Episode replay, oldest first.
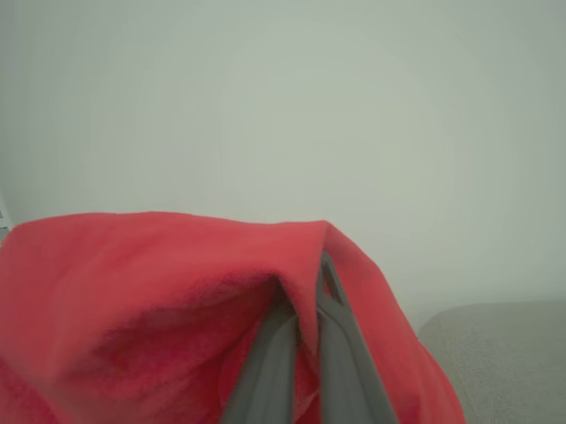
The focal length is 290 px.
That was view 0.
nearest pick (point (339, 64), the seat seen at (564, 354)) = seat seen at (564, 354)
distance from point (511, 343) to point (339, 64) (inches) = 19.7
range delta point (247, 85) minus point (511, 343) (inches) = 8.4
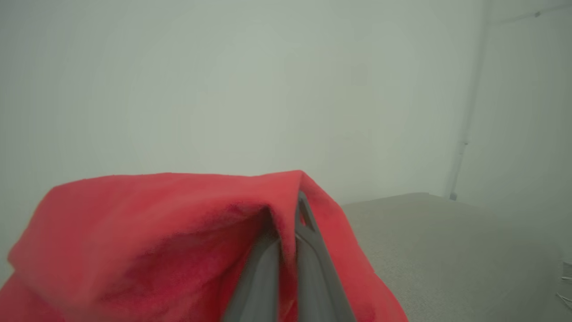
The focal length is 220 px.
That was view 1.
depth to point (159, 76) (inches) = 23.4
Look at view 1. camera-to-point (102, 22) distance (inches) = 20.1
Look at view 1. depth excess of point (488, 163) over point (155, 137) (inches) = 7.0
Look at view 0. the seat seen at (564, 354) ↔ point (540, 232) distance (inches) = 11.8
